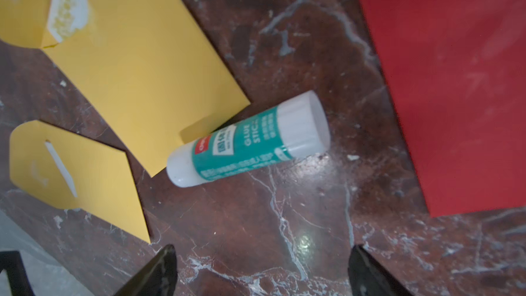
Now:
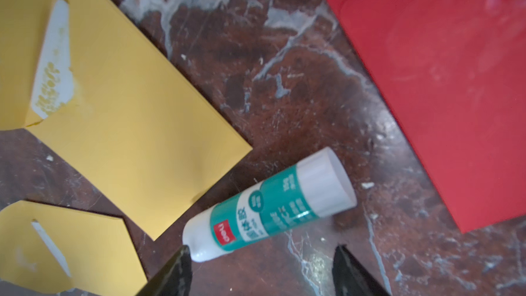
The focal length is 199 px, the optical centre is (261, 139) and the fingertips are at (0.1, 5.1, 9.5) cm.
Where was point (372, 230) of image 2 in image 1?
[349, 201]
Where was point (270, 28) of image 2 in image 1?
out of view
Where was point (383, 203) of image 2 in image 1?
[364, 177]
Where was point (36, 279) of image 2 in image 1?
[47, 194]
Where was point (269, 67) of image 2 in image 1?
[277, 22]
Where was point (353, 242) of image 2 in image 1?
[329, 209]
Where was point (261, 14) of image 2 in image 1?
out of view
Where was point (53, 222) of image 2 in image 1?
[64, 145]
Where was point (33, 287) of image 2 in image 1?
[45, 200]
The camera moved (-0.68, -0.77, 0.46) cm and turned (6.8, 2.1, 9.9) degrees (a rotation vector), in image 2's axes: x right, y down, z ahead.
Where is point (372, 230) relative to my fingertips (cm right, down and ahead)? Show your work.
Match in image 1: (349, 201)
Lens distortion: small
With the camera's turn undone = (349, 201) rotated by (-6.8, -2.1, -9.9) degrees = (355, 210)
Parallax in y = 210 - 230 = -20 px
Pixels from centre = 210 - 139 = 71 px
Depth = (focal length * move down - pixels from centre * move ahead) / parallax = (199 * (-0.77) - 71 * 0.46) / (-20) = (-153.23 - 32.66) / (-20) = -185.89 / (-20) = 9.3 cm
Right of the camera ≈ 5.2 cm
Down from the camera ≈ 4.0 cm
From the fingertips = (right, down, depth) - fingertips = (5.2, 4.0, 9.3) - (0.1, 5.1, 9.5) = (5.1, -1.1, -0.2) cm
Would closing now pinch that exact spot? no
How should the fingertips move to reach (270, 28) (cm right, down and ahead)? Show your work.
Match in image 1: out of view, so can't triangulate
Depth by eye ≈ 7.7 cm
Right of the camera ≈ 0.4 cm
Down from the camera ≈ -4.0 cm
From the fingertips = (right, down, depth) - fingertips = (0.4, -4.0, 7.7) - (0.1, 5.1, 9.5) = (0.3, -9.1, -1.8) cm
Would closing now pinch that exact spot? no
